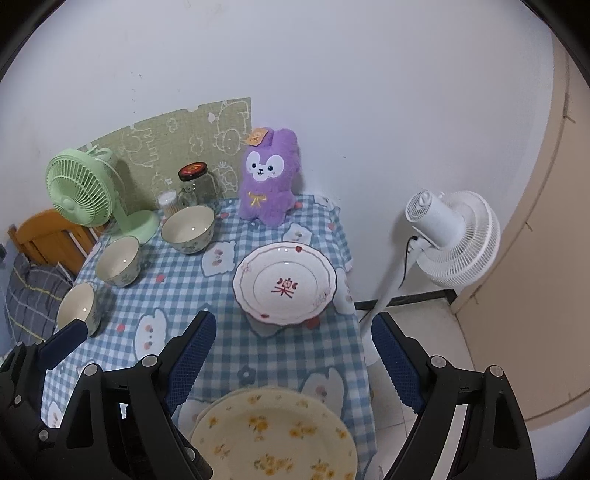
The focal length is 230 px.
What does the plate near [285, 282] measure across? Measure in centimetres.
about 17.6 centimetres
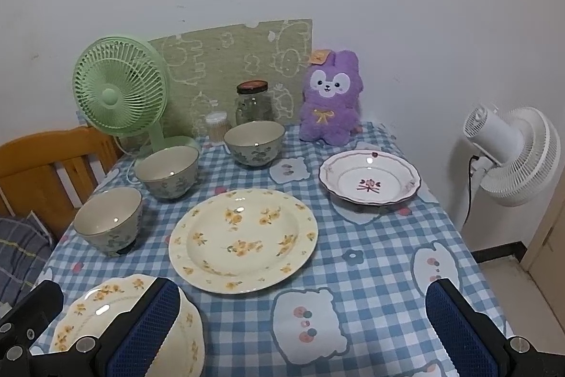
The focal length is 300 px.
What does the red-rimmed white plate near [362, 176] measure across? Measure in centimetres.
about 17.6 centimetres
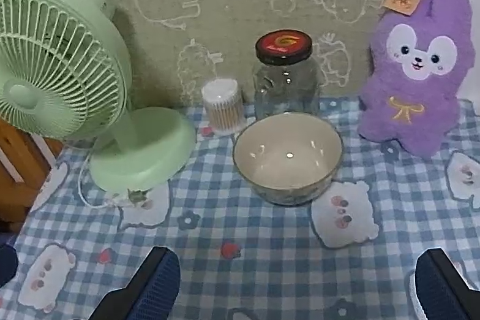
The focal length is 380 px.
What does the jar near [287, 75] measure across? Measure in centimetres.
about 8.2 centimetres
